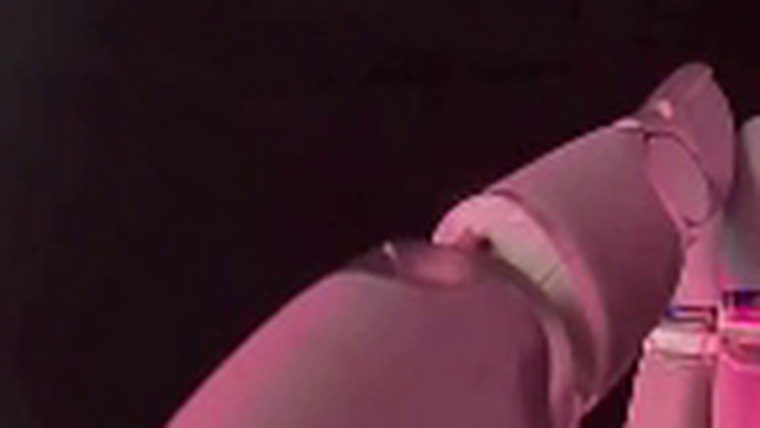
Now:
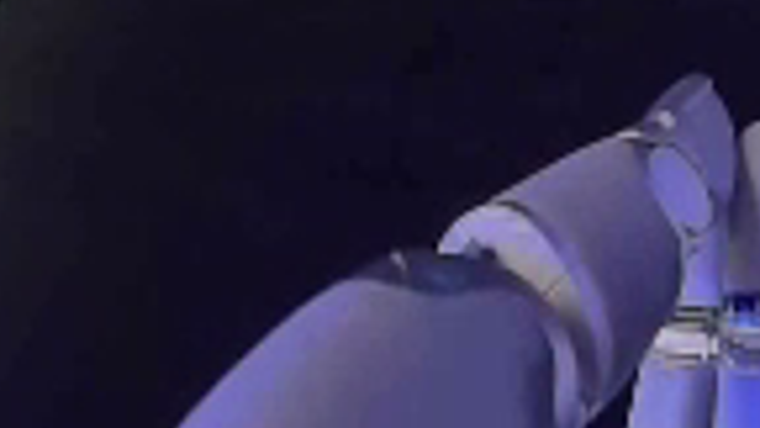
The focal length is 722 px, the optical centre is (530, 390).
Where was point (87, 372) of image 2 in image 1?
[126, 294]
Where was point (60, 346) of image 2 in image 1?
[99, 271]
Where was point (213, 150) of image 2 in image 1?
[243, 64]
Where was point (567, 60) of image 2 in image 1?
out of view
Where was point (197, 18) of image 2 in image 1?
out of view
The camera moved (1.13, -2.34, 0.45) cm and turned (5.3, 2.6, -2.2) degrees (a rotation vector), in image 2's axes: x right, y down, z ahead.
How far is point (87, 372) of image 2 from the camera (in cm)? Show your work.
Same point in image 1: (126, 294)
Lens distortion: too large to triangulate
Depth by eye ≈ 80.2 cm
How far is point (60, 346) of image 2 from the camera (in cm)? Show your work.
Same point in image 1: (99, 271)
Lens distortion: too large to triangulate
Depth by eye ≈ 82.6 cm
